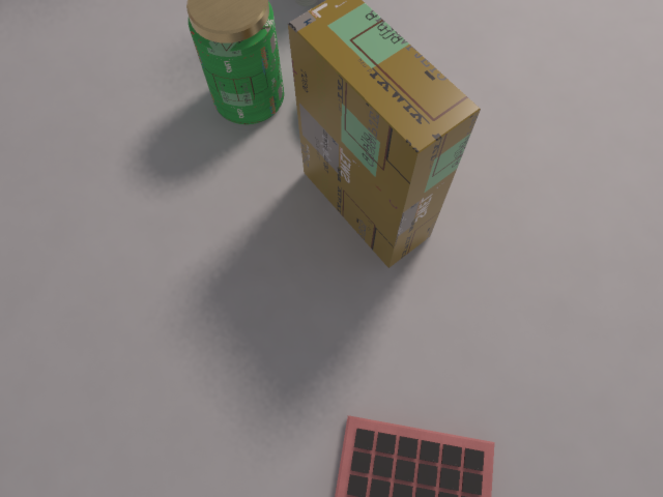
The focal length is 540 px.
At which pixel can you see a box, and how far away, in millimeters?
[376,124], 376 millimeters

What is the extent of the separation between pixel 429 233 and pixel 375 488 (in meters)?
0.243

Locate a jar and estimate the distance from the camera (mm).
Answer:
[238, 57], 514 mm

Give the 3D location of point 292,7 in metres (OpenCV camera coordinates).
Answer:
(-0.049, -0.303, 0.685)

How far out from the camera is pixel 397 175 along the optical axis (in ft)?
1.307

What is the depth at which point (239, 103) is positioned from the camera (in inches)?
22.65

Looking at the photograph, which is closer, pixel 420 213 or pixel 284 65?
pixel 420 213

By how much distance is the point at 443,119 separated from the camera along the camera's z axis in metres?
0.362

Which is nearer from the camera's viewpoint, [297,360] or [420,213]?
[420,213]

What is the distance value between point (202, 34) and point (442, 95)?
0.252m

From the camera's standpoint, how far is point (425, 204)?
456 millimetres

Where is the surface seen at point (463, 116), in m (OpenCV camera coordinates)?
(0.088, -0.088, 0.362)

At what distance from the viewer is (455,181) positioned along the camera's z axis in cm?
58.8

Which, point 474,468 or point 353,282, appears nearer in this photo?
point 474,468

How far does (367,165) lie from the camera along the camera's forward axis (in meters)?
0.433

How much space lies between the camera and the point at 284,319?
20.91 inches

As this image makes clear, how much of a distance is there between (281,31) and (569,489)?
582 millimetres

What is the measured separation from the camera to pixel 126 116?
24.57 inches

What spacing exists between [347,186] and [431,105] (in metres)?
0.152
